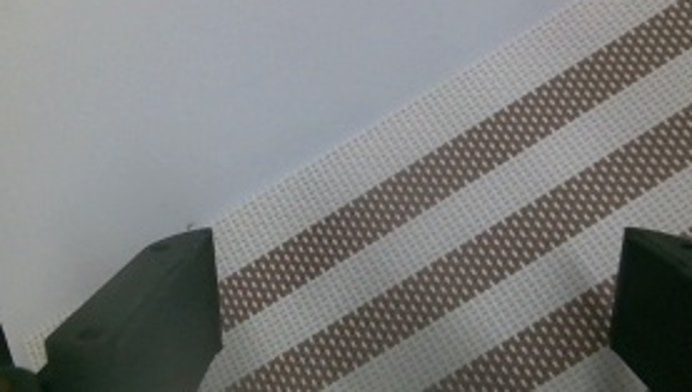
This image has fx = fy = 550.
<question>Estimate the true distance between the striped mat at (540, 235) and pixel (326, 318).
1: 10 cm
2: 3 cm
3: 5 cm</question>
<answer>3</answer>
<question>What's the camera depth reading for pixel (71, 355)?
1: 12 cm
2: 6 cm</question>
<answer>2</answer>
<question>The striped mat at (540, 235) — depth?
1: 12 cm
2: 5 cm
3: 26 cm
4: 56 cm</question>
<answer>1</answer>
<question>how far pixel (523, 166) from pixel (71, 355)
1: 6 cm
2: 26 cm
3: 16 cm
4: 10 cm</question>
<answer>4</answer>
